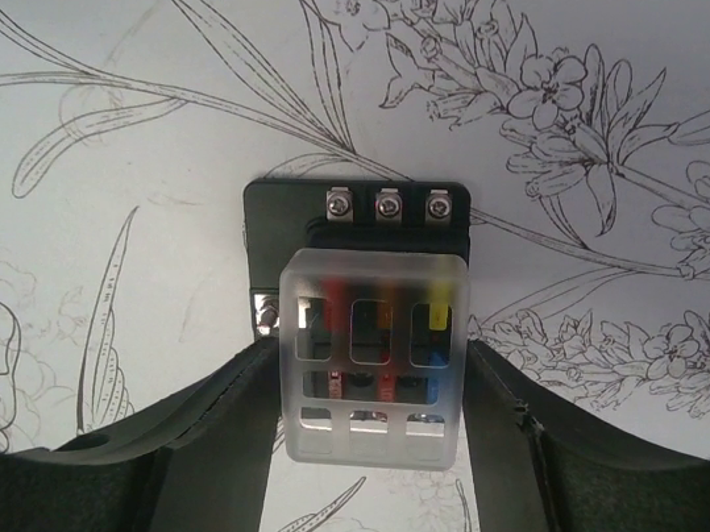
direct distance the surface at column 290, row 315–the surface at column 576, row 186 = 3.8 inches.
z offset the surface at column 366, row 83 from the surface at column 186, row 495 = 3.2 inches.
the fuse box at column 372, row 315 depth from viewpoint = 5.5 inches.
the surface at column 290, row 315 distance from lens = 5.6 inches.
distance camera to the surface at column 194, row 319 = 7.2 inches.
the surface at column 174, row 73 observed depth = 6.2 inches.
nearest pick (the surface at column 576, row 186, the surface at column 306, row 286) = The surface at column 306, row 286.
